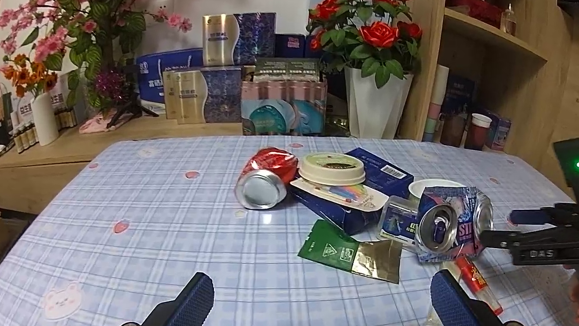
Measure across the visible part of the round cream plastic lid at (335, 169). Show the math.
Actual span ~ 8.3 cm
Edges: (299, 169), (364, 169)
Apparent span = 364 - 299 = 65 px
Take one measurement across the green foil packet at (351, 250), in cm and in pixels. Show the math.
Actual span ~ 10.9 cm
Edges: (307, 237), (399, 265)
Apparent span = sqrt((399 - 307)**2 + (265 - 237)**2) = 96 px
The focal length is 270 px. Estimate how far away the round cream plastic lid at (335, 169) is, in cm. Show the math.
Distance from the camera = focal length * actual span / apparent span = 270 * 8.3 / 65 = 34.5 cm
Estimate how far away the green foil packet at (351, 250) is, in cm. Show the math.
Distance from the camera = focal length * actual span / apparent span = 270 * 10.9 / 96 = 30.7 cm
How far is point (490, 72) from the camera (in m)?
0.81
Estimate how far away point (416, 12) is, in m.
0.57
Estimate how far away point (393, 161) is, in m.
0.53
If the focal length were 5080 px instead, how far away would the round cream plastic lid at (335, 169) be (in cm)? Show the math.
Distance from the camera = focal length * actual span / apparent span = 5080 * 8.3 / 65 = 648.7 cm
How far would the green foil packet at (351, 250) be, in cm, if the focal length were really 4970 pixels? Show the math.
Distance from the camera = focal length * actual span / apparent span = 4970 * 10.9 / 96 = 564.3 cm
